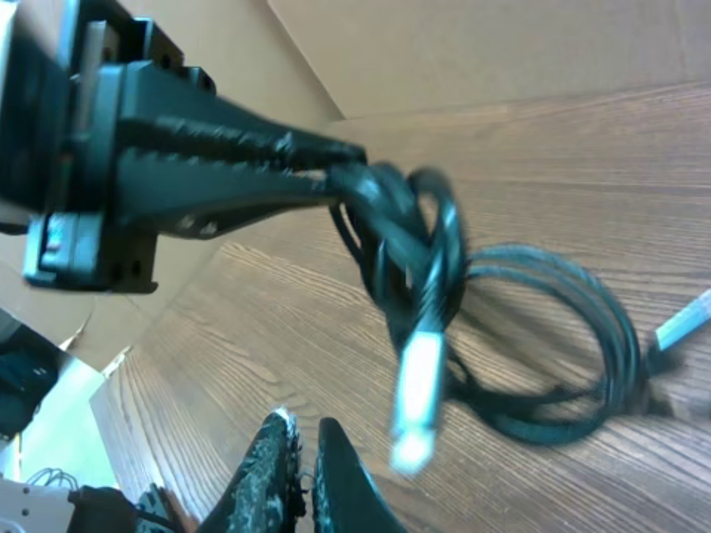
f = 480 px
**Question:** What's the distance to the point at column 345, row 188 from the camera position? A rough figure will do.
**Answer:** ~16 centimeters.

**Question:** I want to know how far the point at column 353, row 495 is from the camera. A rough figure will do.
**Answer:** ~6 centimeters.

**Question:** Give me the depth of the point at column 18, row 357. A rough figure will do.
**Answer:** ~310 centimeters.

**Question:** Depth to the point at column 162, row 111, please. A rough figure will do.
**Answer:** ~15 centimeters.

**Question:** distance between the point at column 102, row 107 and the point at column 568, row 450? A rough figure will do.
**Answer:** ~39 centimeters.

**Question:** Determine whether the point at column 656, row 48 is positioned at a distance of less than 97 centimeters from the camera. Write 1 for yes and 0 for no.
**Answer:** 1

